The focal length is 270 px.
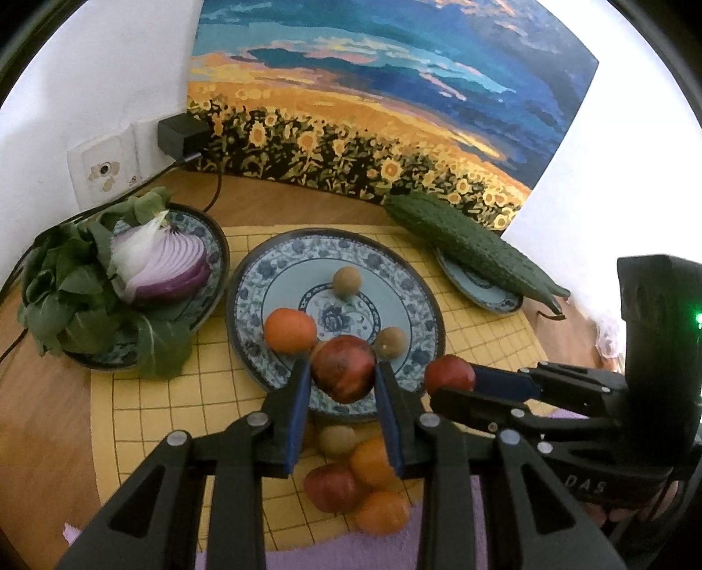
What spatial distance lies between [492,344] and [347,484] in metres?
0.213

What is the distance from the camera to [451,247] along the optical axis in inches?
10.79

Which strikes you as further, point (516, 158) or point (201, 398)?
point (516, 158)

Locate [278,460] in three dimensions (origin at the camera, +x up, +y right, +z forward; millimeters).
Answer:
(-47, -17, 66)

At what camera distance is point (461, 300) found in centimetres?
27.8

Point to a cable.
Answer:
(216, 193)

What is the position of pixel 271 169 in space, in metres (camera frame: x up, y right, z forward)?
(0.167, -0.088, 0.315)

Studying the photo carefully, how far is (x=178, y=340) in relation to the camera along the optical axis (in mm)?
147

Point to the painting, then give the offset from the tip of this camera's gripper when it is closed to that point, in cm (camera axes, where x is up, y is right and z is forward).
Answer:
(373, 88), offset (26.9, 3.9, 10.0)

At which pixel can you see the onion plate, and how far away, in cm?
(211, 233), 21.8 cm

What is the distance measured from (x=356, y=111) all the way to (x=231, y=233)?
0.647ft

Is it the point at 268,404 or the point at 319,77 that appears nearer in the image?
the point at 268,404

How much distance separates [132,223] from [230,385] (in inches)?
6.57

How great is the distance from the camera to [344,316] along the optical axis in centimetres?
21.7

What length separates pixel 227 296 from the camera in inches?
7.09

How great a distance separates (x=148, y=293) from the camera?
0.133 meters

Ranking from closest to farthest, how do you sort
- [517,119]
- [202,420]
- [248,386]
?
[202,420], [248,386], [517,119]

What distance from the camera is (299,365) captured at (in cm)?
11.3

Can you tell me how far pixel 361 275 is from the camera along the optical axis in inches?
8.85

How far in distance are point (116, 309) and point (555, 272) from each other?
2.054ft
